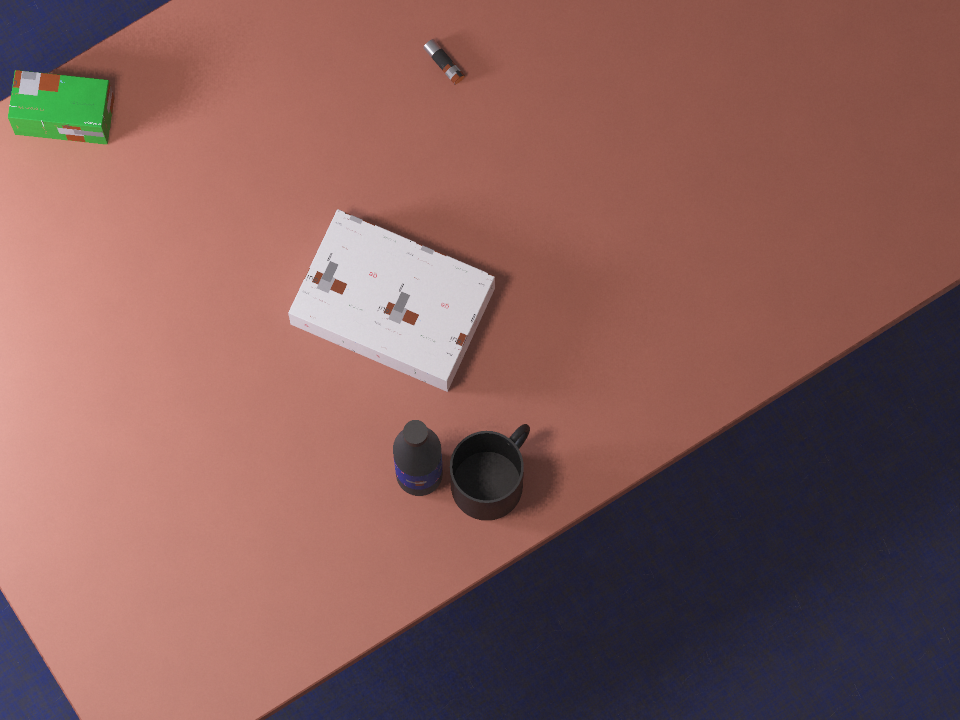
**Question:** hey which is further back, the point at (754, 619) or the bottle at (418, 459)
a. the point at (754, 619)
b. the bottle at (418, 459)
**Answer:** a

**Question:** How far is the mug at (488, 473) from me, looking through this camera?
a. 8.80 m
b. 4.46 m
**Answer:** b

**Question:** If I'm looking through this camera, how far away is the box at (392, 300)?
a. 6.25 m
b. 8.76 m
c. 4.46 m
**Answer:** c

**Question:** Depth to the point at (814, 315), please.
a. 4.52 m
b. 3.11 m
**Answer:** a

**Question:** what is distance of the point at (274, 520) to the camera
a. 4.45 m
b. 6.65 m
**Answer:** a

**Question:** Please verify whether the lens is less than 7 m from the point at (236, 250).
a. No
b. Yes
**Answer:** b

